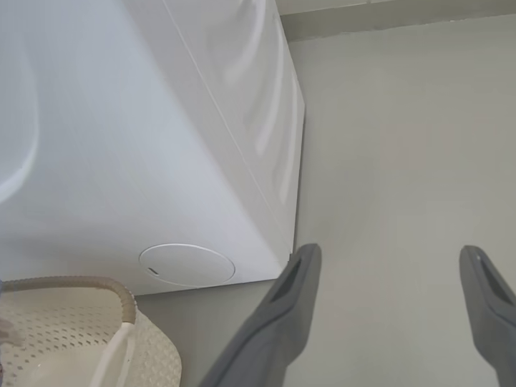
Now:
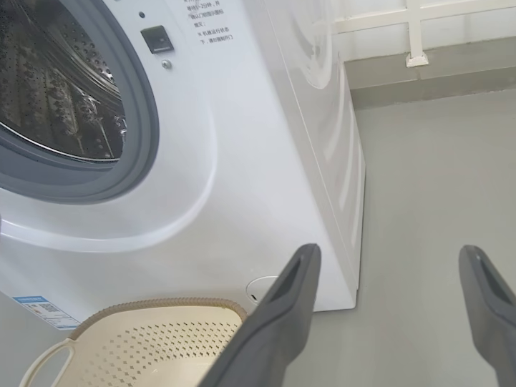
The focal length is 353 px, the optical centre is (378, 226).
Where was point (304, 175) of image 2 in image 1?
[177, 99]
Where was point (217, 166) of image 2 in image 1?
[39, 86]
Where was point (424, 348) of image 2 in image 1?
[371, 321]
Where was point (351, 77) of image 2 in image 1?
[284, 2]
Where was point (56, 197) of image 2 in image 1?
out of view
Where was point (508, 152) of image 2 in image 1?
[470, 89]
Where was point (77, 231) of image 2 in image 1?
out of view
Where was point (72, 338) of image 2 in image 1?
out of view
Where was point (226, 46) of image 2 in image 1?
out of view
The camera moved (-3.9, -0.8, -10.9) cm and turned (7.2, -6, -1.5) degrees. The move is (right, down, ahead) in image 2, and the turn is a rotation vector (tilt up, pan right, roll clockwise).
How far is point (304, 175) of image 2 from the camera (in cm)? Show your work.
Match in image 1: (177, 99)
Lens distortion: small
With the camera's turn undone = (177, 99) rotated by (-7.2, 6, 1.5) degrees = (232, 148)
Parallax in x = 232 - 304 = -72 px
Pixels from centre = 232 - 378 = -146 px
Depth = (focal length * move right - pixels from centre * move ahead) / parallax = (353 * (-3.9) - (-146) * (-10.9)) / (-72) = (-1376.7 - 1591.4) / (-72) = -2968.1 / (-72) = 41.2 cm
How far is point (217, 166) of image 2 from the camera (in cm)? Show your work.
Match in image 1: (39, 86)
Lens distortion: too large to triangulate
Depth: about 39.7 cm
